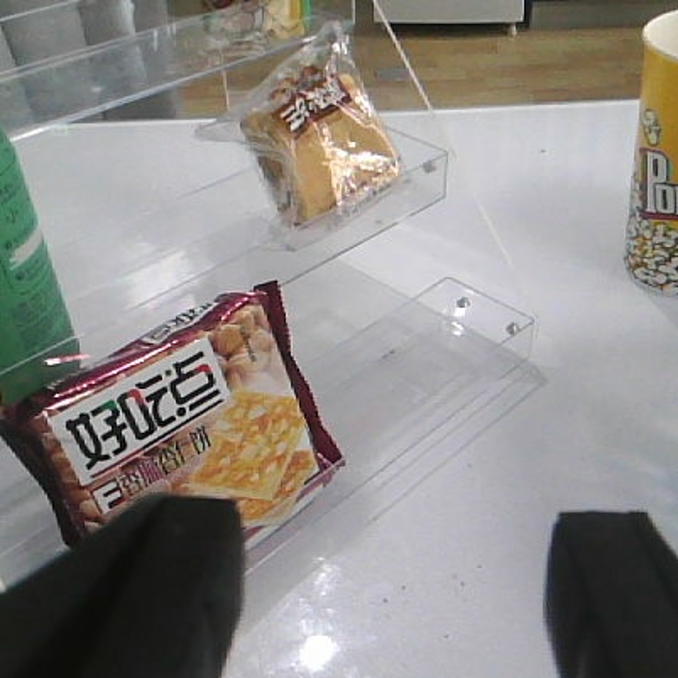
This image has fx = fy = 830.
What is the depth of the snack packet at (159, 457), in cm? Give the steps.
Real size ≈ 13.9 cm
Endpoints: (56, 514), (303, 379)
Size in pixels = √((303 - 56)² + (514 - 379)²) = 281 px
Depth = focal length × real size / size in pixels = 830 × 13.9 / 281 = 41.1 cm
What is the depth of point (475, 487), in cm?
47.2
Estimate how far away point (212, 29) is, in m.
0.456
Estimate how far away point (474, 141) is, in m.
0.816
